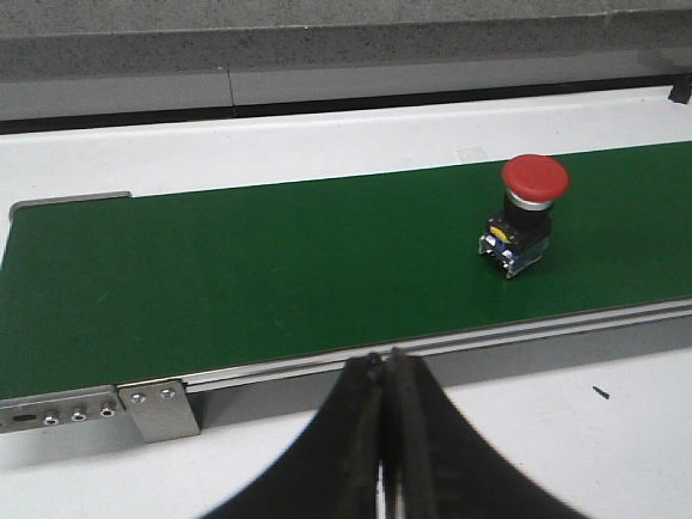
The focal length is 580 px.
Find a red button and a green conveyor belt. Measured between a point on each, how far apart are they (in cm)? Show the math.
Red button: at (534, 178), depth ≈ 34.8 cm
Green conveyor belt: at (160, 286), depth ≈ 36.4 cm
Offset across the image ≈ 23.6 cm
Depth offset = 36.4 − 34.8 = 1.6 cm
Total distance = √(offset across the image² + depth offset²) = √(23.6² + 1.6²) = 23.7 cm
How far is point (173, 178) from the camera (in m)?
0.52
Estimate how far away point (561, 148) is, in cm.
58.6
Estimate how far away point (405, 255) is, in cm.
39.2
